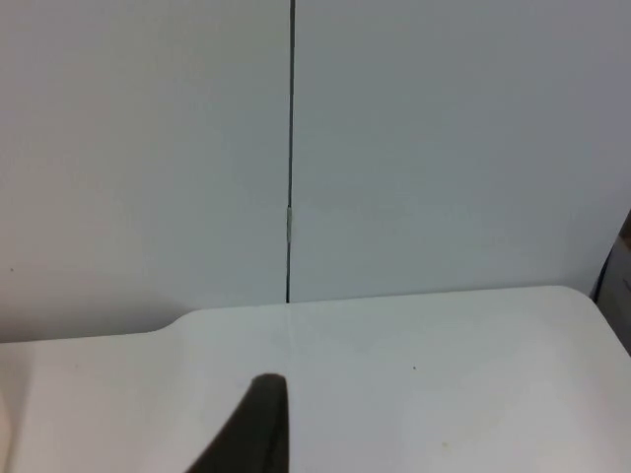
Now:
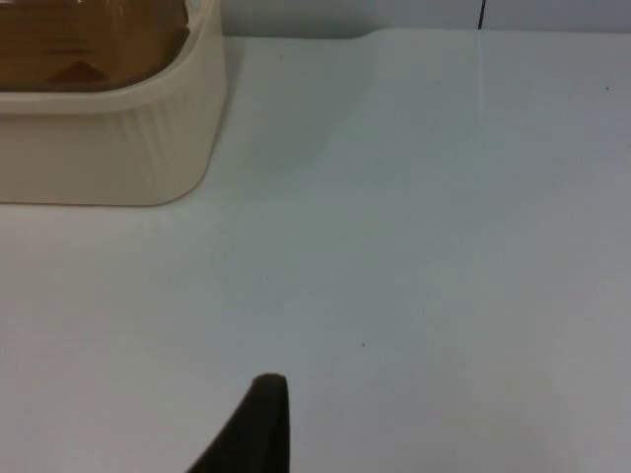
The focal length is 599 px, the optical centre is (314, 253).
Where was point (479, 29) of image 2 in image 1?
[288, 302]
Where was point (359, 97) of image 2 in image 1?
[170, 413]
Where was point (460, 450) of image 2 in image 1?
out of view
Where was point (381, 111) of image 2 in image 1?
[195, 433]
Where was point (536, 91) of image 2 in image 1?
[351, 379]
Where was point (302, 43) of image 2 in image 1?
[102, 341]
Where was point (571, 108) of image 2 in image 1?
[386, 399]
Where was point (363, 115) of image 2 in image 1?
[176, 442]
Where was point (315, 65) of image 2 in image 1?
[118, 372]
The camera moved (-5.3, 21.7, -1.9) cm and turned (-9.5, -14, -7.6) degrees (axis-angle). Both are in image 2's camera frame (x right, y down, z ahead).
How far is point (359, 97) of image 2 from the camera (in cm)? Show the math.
In image 1: (170, 413)
Lens distortion: small
Corrected for the turn = (170, 413) rotated by (9.5, 14, 7.6) degrees = (309, 297)
Disparity in y = 297 - 97 = 200 px
Pixels from centre = 297 - 253 = 44 px
Depth = (focal length · move down - pixels from centre · move ahead) / disparity = (599 · 21.7 - 44 · (-1.9)) / 200 = (12998.3 - (-83.6)) / 200 = 13081.9 / 200 = 65.4 cm
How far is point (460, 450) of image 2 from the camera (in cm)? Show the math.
In image 1: out of view, so can't triangulate
Estimated depth ≈ 38.8 cm
